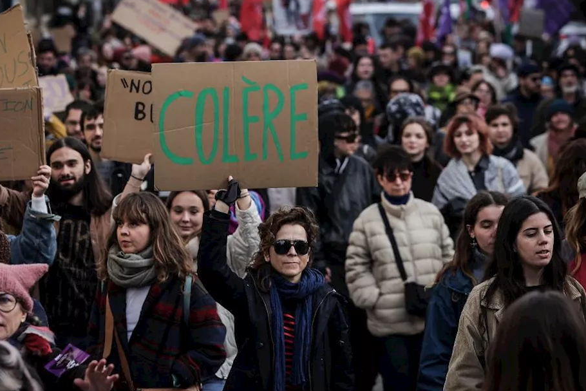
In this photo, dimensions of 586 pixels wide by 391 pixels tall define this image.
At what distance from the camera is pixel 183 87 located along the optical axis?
5.95 meters

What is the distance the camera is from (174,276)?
6.29 metres

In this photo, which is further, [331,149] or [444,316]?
[331,149]

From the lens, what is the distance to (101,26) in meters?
33.1

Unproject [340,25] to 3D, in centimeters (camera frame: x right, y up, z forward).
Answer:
(75, 265, 2405)

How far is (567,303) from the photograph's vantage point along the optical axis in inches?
152

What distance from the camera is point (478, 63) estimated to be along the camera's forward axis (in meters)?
19.9

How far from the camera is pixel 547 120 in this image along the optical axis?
11.8m

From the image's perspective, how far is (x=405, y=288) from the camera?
8.21m

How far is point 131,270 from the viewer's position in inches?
247

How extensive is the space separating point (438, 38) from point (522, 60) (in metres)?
5.36

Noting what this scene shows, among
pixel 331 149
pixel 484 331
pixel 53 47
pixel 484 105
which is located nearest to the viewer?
pixel 484 331

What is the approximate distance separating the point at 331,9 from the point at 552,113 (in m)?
18.9

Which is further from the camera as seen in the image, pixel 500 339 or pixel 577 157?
pixel 577 157

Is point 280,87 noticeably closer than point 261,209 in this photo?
Yes

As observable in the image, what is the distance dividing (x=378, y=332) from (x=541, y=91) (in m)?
6.27

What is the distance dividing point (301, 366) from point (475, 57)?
15.6 m

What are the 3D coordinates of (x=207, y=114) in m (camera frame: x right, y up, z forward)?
(-0.33, 0.31, 5.98)

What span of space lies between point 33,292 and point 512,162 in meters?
4.45

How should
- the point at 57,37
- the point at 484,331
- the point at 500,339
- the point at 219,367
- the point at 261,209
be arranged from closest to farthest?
the point at 500,339 < the point at 484,331 < the point at 219,367 < the point at 261,209 < the point at 57,37

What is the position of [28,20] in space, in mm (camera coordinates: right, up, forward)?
(-6854, 4542, 39937)

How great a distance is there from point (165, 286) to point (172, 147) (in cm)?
64

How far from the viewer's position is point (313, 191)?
9.39m
